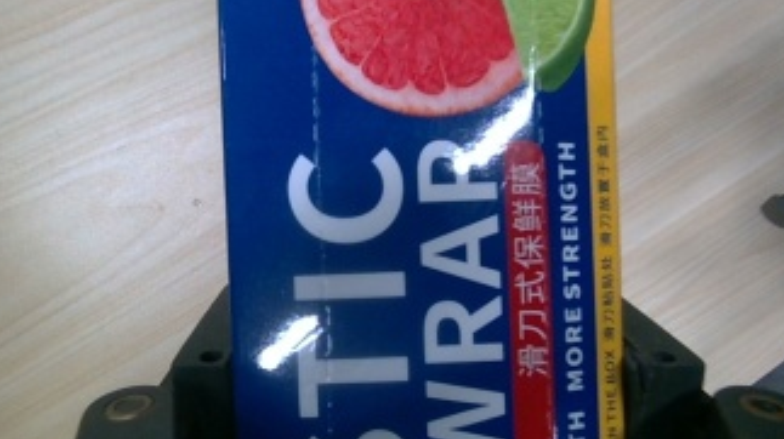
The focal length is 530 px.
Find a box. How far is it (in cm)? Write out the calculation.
Position in the image: (421, 124)
Edges: (231, 280), (617, 270)
Apparent size = sqrt((617 - 231)^2 + (280 - 270)^2) = 386 px
True size ≈ 5.1 cm
Distance = focal length * true size / apparent size = 530 * 5.1 / 386 = 7.0 cm
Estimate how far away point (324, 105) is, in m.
0.068
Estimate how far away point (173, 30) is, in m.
0.214
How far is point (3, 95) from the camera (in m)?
0.202
